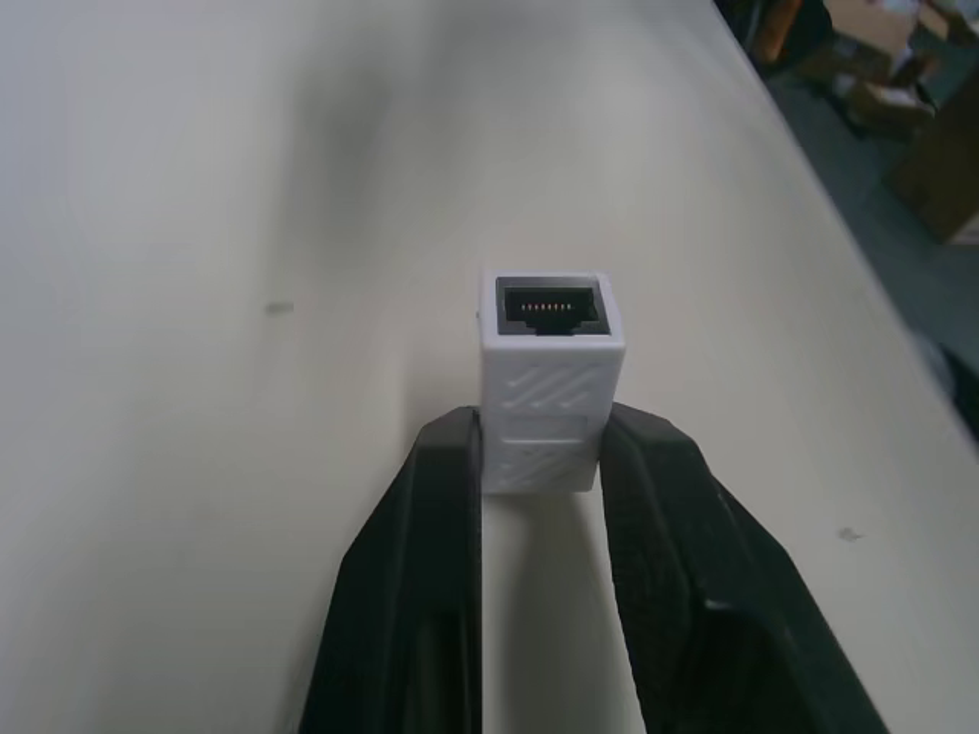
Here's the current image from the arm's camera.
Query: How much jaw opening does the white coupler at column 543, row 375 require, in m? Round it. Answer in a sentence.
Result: In reality, the white coupler at column 543, row 375 is 0.02 m wide.
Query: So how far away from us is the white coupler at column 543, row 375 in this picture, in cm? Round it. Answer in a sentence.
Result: Along the camera's viewing axis, the white coupler at column 543, row 375 is 9 cm out.
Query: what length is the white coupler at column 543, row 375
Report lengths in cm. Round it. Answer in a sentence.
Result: The physical length of the white coupler at column 543, row 375 comes to roughly 4 cm.
